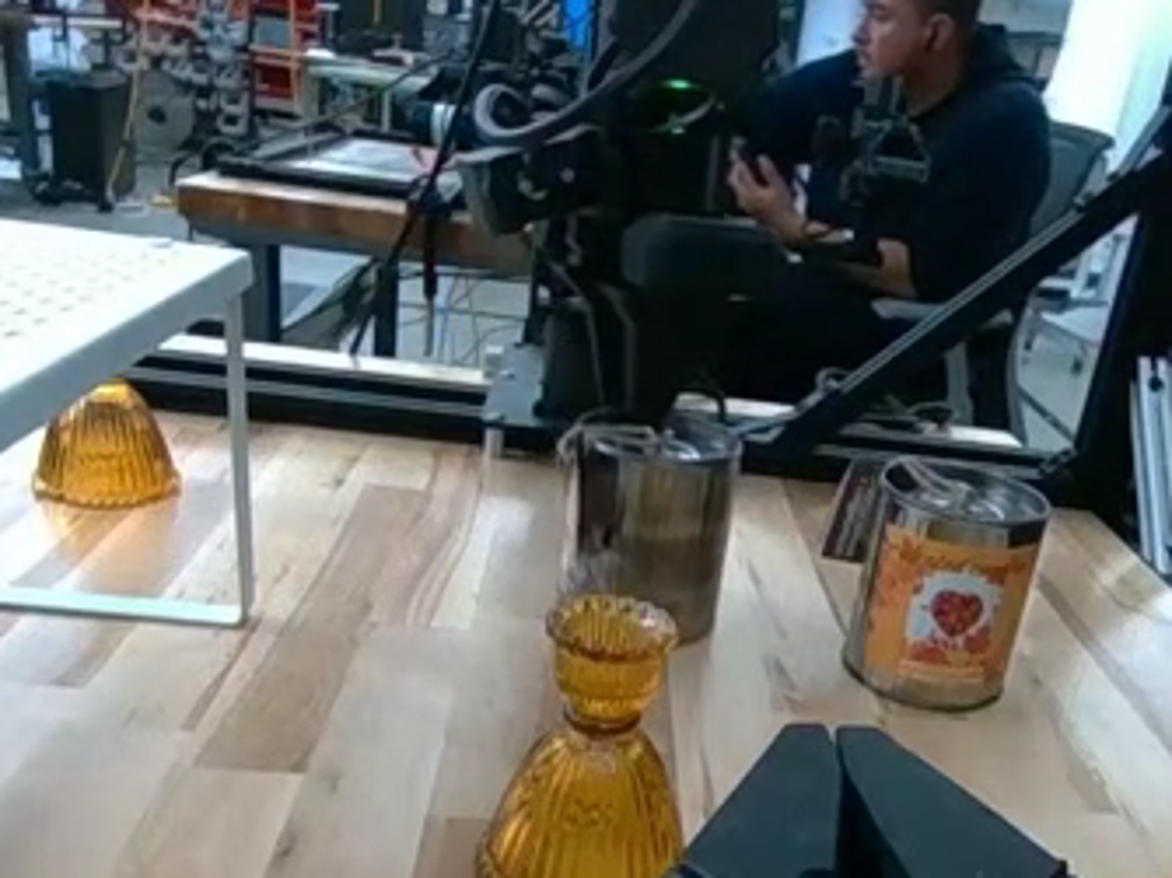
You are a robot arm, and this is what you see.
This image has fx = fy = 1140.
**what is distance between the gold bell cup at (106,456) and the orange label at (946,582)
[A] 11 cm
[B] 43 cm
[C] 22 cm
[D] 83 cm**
B

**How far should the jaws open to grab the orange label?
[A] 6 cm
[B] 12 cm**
A

